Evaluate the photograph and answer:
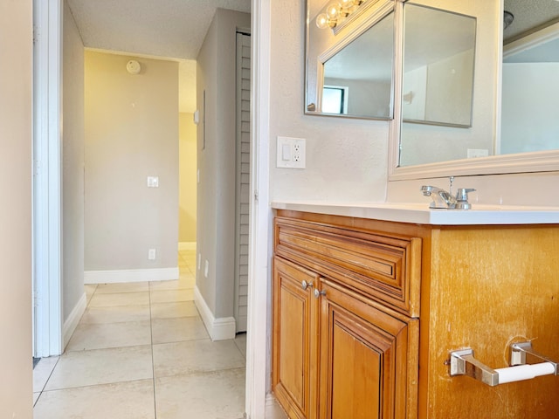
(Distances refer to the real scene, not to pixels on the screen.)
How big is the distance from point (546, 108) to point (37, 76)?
7.72 feet

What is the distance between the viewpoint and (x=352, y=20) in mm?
1583

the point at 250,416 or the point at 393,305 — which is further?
the point at 250,416

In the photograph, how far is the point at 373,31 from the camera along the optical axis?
157 centimetres

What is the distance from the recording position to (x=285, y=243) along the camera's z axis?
1.31 m

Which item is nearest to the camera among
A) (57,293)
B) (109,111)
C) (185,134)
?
(57,293)

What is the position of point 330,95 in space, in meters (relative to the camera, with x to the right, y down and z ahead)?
(0.22, -0.48, 1.49)

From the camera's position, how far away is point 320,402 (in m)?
1.00

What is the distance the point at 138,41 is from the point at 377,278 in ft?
9.57

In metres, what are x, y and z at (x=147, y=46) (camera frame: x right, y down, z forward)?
(-1.11, -1.37, 2.98)

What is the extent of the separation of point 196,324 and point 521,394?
7.32ft

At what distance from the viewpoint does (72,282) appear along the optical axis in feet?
8.03

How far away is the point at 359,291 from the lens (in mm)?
846

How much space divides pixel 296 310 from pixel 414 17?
1280 mm

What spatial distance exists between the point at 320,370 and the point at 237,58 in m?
2.06

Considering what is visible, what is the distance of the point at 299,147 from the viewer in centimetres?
145

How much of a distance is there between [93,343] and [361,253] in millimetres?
2095

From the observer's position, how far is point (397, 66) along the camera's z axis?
5.07ft

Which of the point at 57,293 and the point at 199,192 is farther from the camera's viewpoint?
the point at 199,192

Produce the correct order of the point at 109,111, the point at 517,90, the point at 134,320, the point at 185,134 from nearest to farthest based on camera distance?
the point at 517,90, the point at 134,320, the point at 109,111, the point at 185,134

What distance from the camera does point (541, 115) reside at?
0.99 meters

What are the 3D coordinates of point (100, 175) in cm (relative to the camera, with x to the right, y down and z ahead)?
(-185, -36, 366)

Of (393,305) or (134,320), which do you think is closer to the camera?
(393,305)
